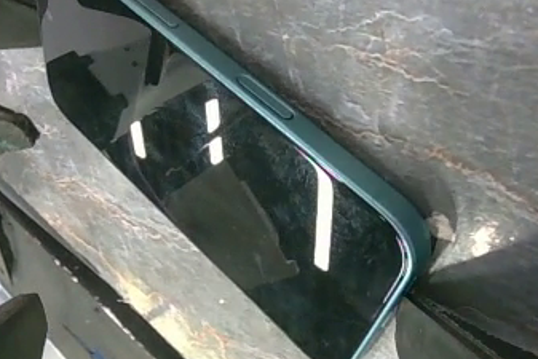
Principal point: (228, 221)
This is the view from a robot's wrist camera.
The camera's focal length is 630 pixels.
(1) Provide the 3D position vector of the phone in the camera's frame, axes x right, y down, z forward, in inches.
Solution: 0.7, 0.0, 6.1
